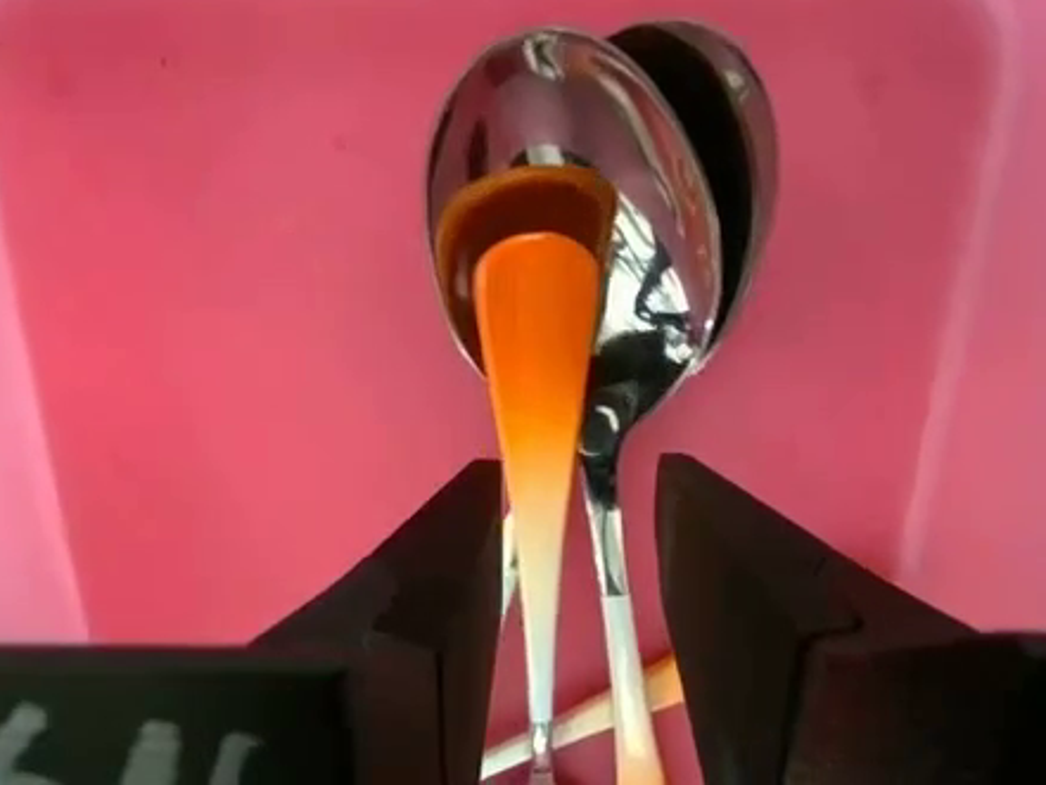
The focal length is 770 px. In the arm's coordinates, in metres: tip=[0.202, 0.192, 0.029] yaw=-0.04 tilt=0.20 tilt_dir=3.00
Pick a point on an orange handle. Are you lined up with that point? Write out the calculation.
Orange handle: pixel (537, 383)
Where the gripper would land: (570, 492)
Offset right in the image ~ -0.004 m
Offset up in the image ~ 0.020 m
Image right, in the arm's axes = (cos(yaw), sin(yaw)) = (cos(-0.04), sin(-0.04)) = (0.999, -0.040)
Image up, in the arm's axes = (-sin(yaw), cos(yaw)) = (0.040, 0.999)
Move = offset right * image right + offset up * image up = -0.004 * (0.999, -0.040) + 0.020 * (0.040, 0.999) = (-0.003, 0.020) m
Target = tip + move = (0.202, 0.192) + (-0.003, 0.020) = (0.199, 0.212) m
Distance to move = sqrt((-0.003)**2 + 0.020**2) = 0.02022 m
Lined up (within 0.02 m)? 0.02022 >= 0.02, so no
